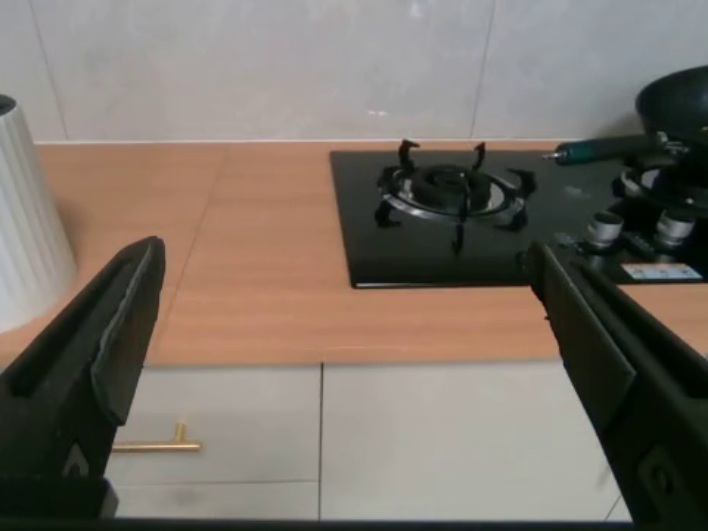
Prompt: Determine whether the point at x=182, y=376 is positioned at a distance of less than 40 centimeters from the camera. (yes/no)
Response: no

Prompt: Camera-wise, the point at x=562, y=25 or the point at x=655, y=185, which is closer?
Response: the point at x=655, y=185

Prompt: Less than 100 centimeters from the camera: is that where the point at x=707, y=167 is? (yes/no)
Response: yes

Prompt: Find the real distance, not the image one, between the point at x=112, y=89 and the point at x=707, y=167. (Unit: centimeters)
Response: about 97.3 centimeters

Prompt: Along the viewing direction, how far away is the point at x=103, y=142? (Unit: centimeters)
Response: about 90.4 centimeters

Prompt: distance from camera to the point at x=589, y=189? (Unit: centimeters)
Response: about 80.6 centimeters

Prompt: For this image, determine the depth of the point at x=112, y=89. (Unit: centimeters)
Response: about 86.1 centimeters

